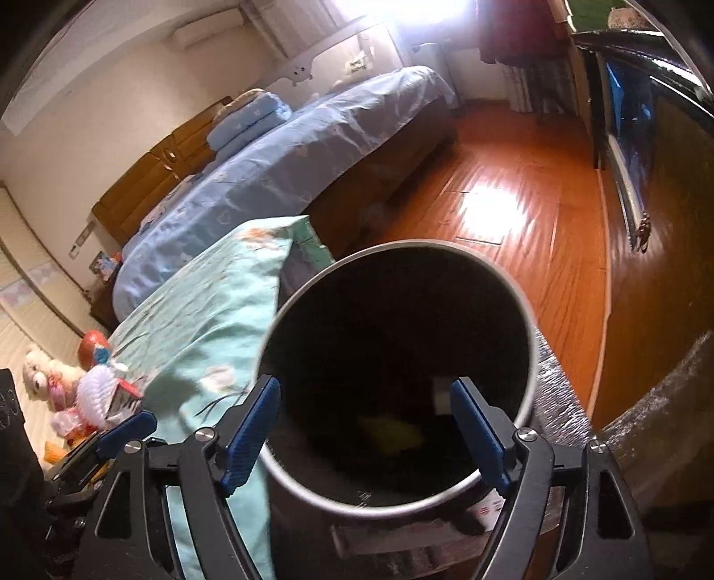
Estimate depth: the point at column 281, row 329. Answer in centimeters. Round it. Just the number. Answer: 23
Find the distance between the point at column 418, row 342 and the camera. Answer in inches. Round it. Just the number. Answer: 10
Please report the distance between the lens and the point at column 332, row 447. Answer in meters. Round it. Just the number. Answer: 0.20
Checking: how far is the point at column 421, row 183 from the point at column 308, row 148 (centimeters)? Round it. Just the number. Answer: 64
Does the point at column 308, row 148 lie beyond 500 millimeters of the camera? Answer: Yes
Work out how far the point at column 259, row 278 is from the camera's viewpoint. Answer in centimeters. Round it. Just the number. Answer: 31
